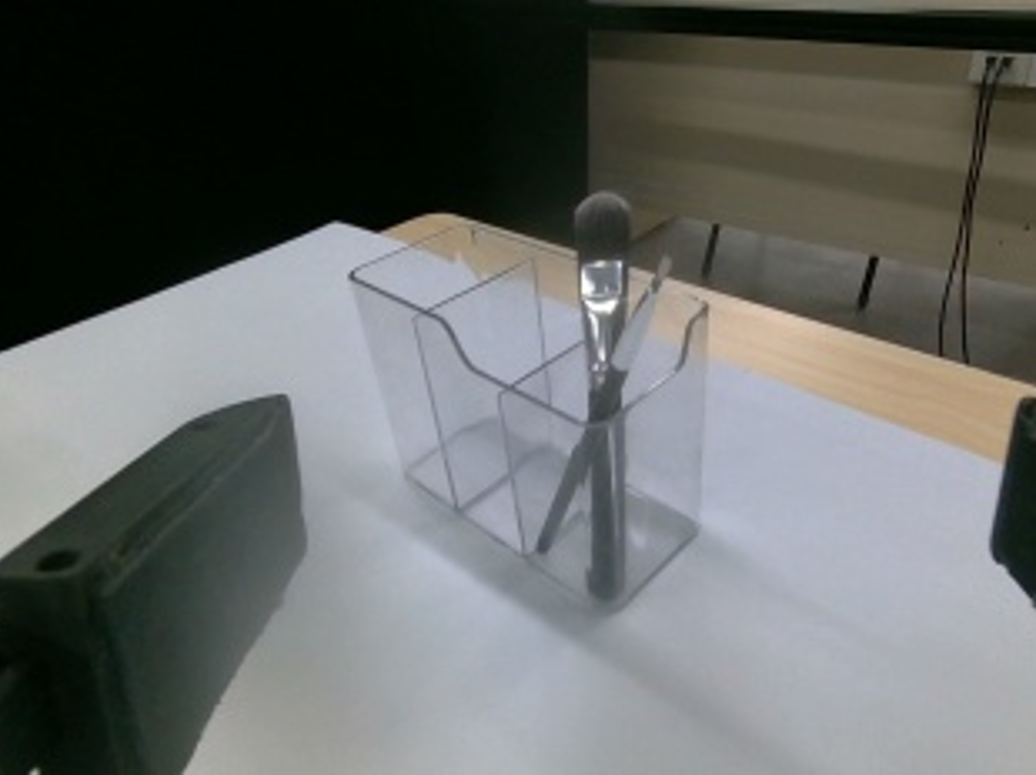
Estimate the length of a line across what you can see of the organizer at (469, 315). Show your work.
True size ≈ 13.5 cm
Opposite edges: (372, 361), (700, 467)
Size in pixels = √((700 − 372)² + (467 − 361)²) = 345 px
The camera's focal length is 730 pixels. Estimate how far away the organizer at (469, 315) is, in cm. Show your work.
Distance = focal length × true size ÷ size in pixels = 730 × 13.5 ÷ 345 = 28.6 cm
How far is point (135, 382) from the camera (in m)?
0.413
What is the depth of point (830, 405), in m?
0.348
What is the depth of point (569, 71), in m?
1.304
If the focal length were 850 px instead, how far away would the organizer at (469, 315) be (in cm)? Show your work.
Distance = focal length × true size ÷ size in pixels = 850 × 13.5 ÷ 345 = 33.3 cm
